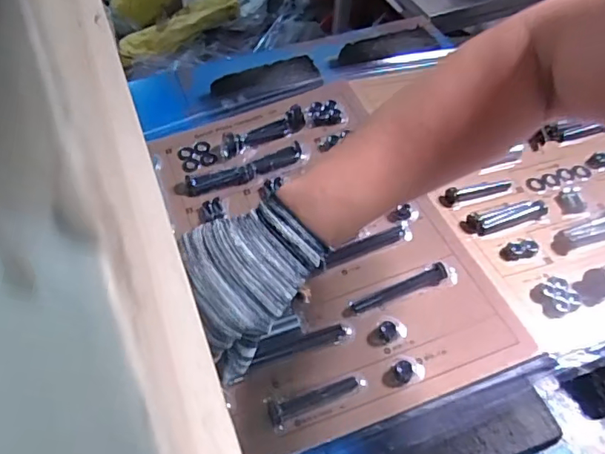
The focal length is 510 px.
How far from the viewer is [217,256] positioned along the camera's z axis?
13.99 inches

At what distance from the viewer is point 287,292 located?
0.37m

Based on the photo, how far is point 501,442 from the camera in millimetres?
432

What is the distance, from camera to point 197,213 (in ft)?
1.82

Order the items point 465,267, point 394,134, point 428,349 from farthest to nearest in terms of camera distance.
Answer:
point 465,267 → point 428,349 → point 394,134

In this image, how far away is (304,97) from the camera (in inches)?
25.19

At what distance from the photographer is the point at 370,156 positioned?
0.37 m

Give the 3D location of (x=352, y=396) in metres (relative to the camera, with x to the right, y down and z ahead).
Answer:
(0.040, 0.142, 0.442)

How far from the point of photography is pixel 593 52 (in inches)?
12.99

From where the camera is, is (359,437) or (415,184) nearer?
(415,184)

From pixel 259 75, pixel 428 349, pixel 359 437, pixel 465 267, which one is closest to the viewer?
pixel 359 437

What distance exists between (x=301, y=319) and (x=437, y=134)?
0.21 metres

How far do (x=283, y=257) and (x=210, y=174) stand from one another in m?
0.24

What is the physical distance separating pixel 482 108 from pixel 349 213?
0.11m

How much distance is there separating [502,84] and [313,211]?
147mm

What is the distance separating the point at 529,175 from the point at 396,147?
308mm

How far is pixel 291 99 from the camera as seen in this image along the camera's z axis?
0.64 m

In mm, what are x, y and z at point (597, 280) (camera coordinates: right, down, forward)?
(270, 49, 514)

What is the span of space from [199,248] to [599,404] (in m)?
0.37

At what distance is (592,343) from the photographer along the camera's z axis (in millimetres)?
472

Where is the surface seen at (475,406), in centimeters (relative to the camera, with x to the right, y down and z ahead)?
(13.8, 14.5, 43.9)

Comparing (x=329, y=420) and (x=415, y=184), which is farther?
(x=329, y=420)

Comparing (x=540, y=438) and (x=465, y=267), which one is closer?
(x=540, y=438)
